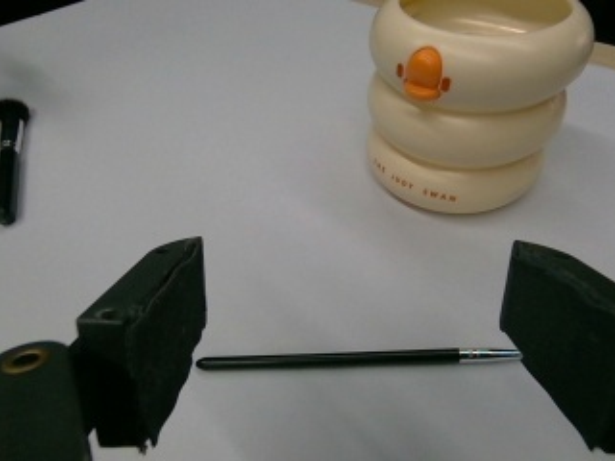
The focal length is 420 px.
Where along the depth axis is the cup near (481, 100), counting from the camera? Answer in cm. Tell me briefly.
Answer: Approximately 17.8 centimetres.
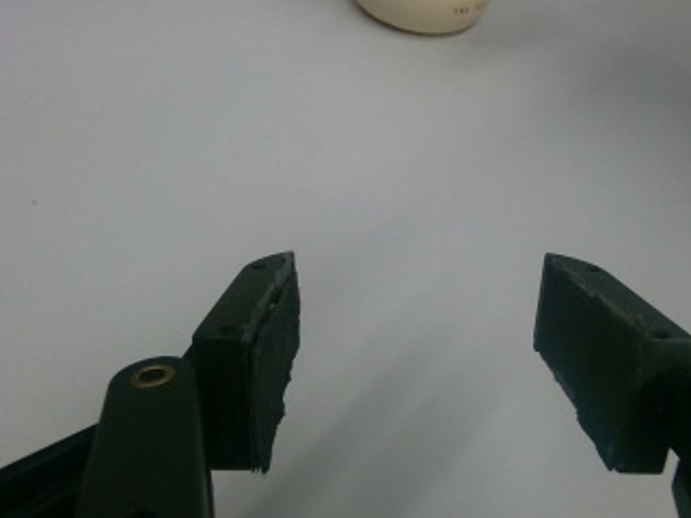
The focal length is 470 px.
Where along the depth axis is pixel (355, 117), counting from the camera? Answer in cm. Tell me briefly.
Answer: Approximately 26.4 centimetres.
